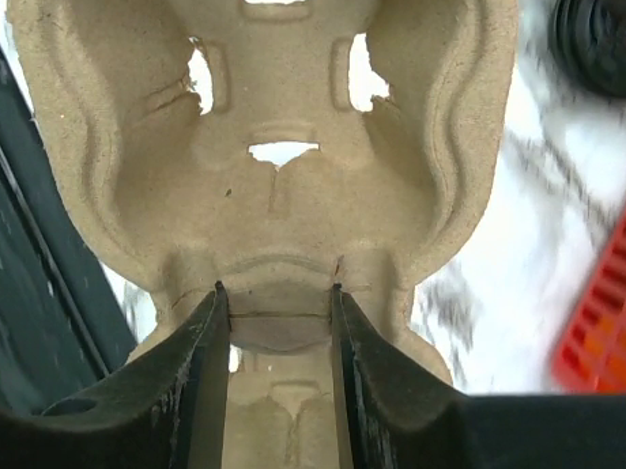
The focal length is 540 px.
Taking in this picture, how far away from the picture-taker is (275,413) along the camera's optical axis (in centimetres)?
19.8

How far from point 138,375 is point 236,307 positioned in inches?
2.31

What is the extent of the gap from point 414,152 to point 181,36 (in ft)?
0.23

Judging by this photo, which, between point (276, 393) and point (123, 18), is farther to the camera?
point (276, 393)

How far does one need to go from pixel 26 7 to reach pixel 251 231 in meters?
0.07

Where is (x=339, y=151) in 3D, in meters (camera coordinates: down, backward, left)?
(-0.025, -0.160, -0.008)

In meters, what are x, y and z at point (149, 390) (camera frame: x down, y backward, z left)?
(0.024, -0.082, 0.025)

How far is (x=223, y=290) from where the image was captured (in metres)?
0.14

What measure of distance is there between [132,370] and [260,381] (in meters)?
0.11

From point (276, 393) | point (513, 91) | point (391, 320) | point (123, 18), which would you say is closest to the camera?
point (123, 18)

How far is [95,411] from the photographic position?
0.07m

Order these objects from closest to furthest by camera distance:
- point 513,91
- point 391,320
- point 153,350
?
point 153,350 < point 391,320 < point 513,91

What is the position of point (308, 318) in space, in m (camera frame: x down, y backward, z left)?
(0.023, -0.148, 0.001)

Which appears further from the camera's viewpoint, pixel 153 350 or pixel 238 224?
pixel 238 224

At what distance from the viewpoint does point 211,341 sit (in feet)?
0.41

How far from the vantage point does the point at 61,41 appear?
112mm

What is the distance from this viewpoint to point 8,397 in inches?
14.15

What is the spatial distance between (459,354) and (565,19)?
0.725 feet

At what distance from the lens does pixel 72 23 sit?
112 millimetres

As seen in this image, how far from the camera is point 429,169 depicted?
0.418 ft

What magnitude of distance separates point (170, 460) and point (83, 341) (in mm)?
302

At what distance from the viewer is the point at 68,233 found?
351 mm

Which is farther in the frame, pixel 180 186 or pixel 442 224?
pixel 180 186
